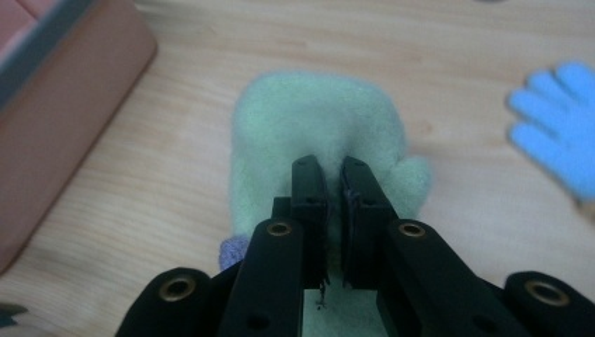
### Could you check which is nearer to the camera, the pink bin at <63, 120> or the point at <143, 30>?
The pink bin at <63, 120>

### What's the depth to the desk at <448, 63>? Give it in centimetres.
24.2 centimetres

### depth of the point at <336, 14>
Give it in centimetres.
28.3 centimetres

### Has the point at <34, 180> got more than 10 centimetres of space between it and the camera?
Yep

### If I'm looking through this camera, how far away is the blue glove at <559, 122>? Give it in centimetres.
19.9 centimetres

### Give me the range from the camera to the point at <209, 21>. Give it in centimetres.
30.2 centimetres

